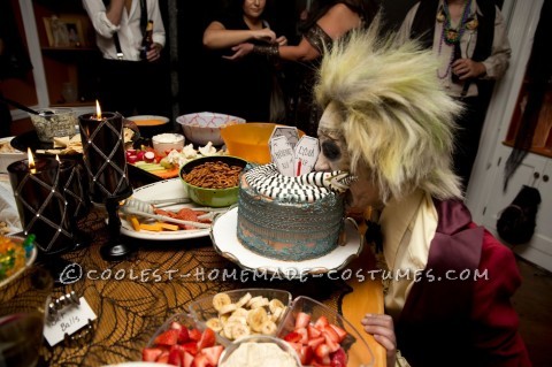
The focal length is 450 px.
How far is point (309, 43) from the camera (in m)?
1.673
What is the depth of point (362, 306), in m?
0.781
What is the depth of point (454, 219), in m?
0.754
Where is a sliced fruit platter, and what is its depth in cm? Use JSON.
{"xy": [168, 159], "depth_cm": 125.2}
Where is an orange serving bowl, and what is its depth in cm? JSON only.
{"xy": [250, 140], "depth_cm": 129.2}
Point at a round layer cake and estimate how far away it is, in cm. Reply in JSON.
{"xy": [291, 213], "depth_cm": 76.0}
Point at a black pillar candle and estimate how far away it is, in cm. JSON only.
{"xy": [41, 204], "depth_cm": 72.6}
